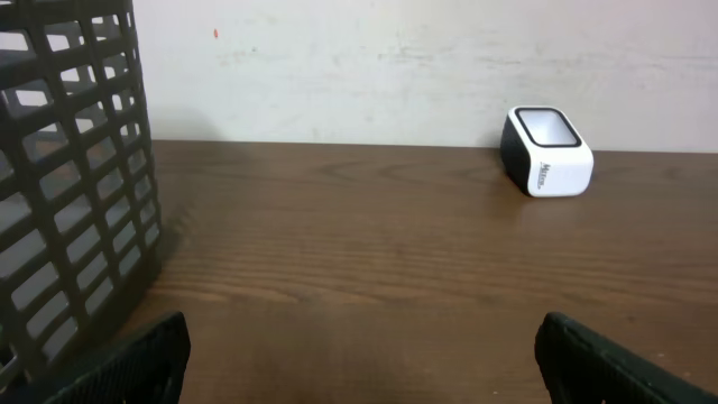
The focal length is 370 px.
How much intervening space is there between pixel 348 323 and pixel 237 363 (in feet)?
0.294

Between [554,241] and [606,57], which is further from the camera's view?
[606,57]

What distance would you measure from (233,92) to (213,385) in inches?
17.87

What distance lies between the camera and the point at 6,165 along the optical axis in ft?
0.569

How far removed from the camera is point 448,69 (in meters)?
0.553

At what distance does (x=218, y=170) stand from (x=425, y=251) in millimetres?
321

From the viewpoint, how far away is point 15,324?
183mm

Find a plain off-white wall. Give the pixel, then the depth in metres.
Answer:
[370, 69], 0.553 metres

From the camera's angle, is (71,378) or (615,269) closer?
(71,378)

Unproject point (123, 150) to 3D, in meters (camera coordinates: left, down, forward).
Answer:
(0.172, -0.037, 0.261)

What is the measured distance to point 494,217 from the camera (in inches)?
17.35

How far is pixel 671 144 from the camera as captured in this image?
0.621 metres

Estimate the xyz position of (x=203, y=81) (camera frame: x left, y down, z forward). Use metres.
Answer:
(0.249, -0.190, 0.569)

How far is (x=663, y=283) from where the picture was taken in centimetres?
35.3

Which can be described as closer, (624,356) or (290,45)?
(624,356)

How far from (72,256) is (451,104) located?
51.7 cm

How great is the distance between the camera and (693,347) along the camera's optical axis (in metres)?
0.292

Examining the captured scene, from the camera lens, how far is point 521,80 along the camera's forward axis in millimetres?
561
